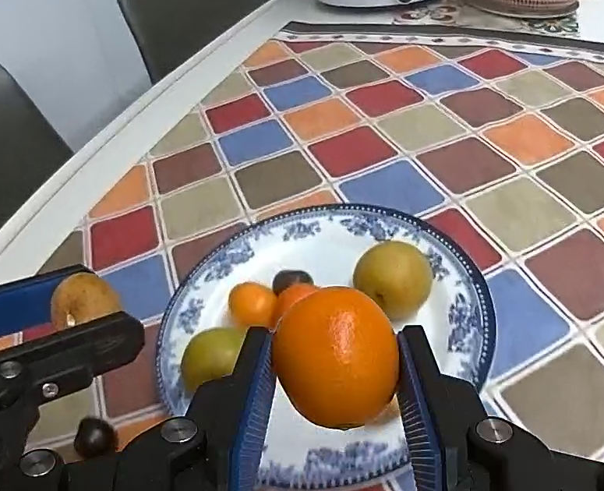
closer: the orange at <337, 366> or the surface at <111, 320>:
orange at <337, 366>
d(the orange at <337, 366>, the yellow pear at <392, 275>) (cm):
18
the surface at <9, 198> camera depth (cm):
77
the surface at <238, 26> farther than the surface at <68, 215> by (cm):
32
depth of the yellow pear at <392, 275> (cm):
28
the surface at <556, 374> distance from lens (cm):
25
